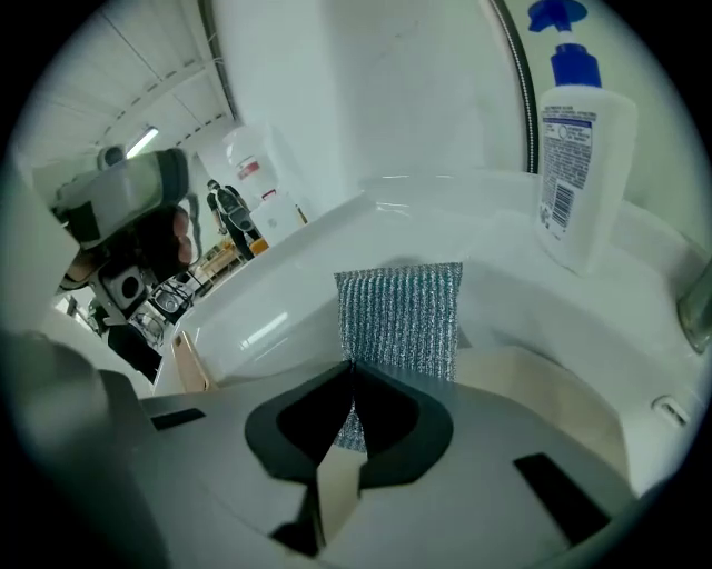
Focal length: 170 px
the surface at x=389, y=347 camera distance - 4.3 inches
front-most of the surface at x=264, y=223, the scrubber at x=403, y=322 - the scrubber at x=403, y=322
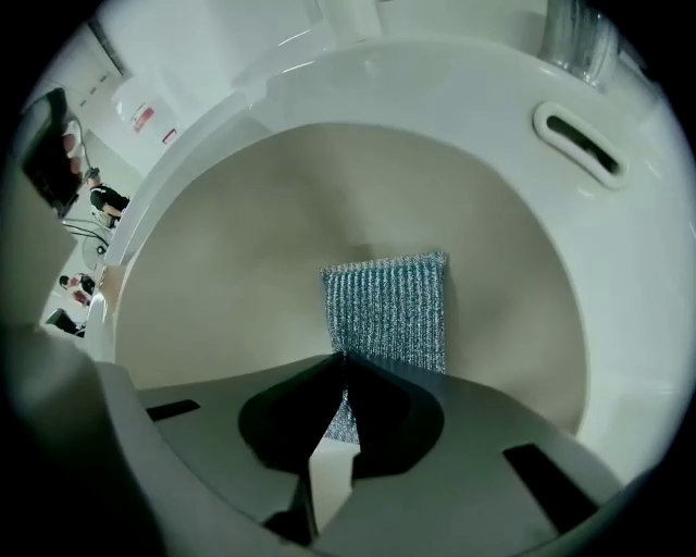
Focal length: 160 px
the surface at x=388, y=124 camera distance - 3.2 inches
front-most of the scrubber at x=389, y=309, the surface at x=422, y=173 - the surface at x=422, y=173
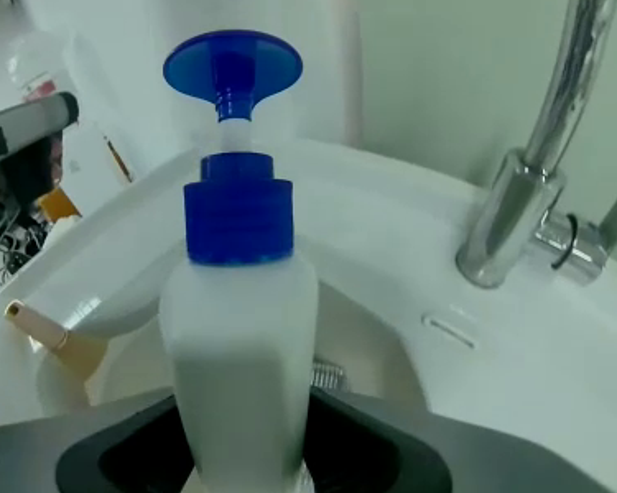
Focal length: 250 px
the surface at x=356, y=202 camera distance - 11.0 inches
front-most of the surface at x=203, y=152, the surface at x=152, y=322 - the surface at x=152, y=322
